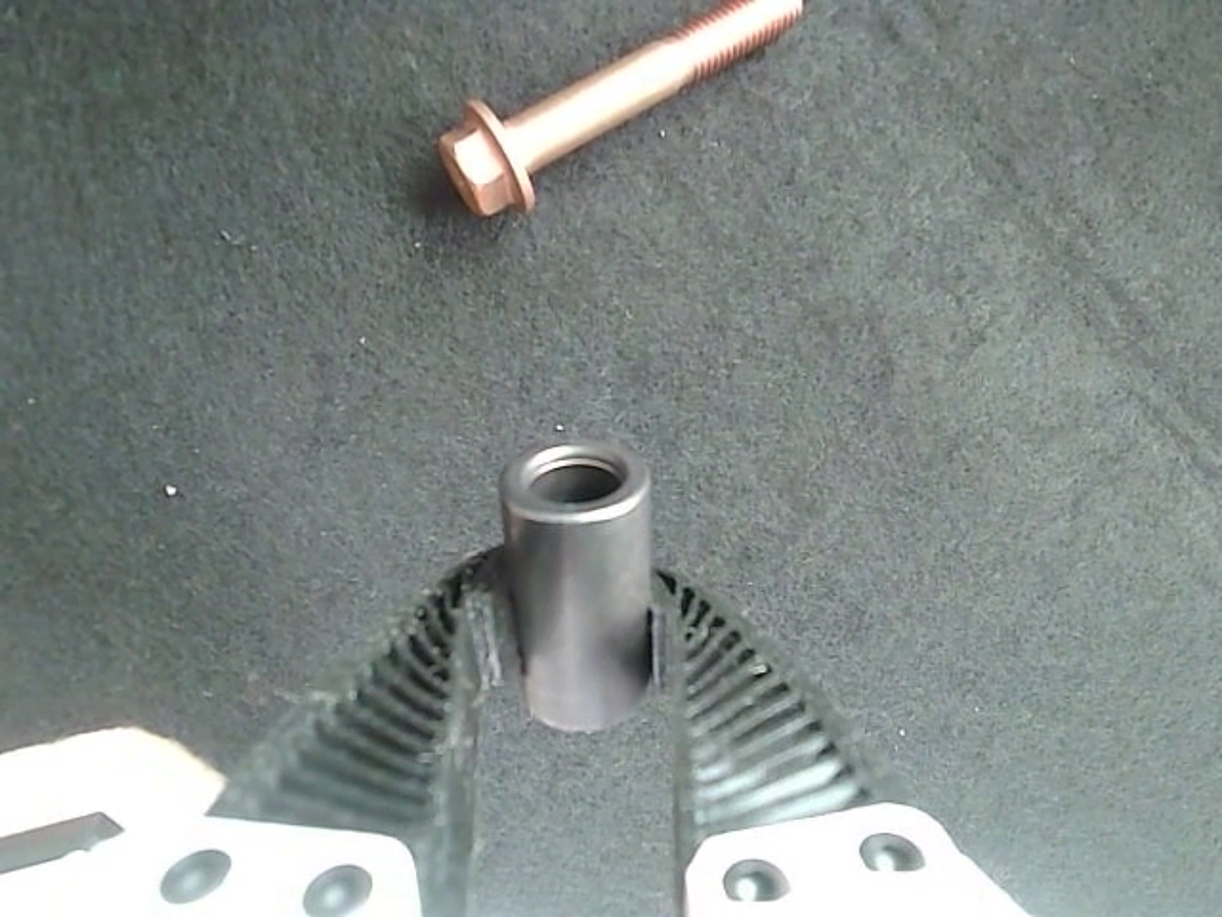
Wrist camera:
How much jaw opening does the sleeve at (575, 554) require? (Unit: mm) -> 18 mm
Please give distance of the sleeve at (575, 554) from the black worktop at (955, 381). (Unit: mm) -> 129 mm
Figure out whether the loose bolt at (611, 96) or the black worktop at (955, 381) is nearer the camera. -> The loose bolt
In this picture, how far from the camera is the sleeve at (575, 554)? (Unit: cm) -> 10.6 cm
